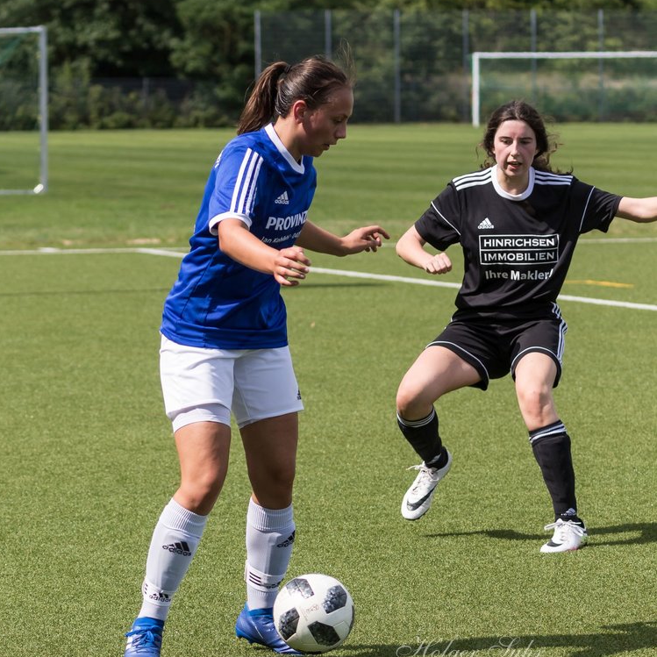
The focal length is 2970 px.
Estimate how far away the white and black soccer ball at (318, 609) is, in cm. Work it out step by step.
Endpoints: (273, 612), (354, 612)
Physical size ≈ 24.6 cm
Size in pixels = 354 − 273 = 81 px
Distance = focal length × physical size / size in pixels = 2970 × 24.6 / 81 = 902.0 cm
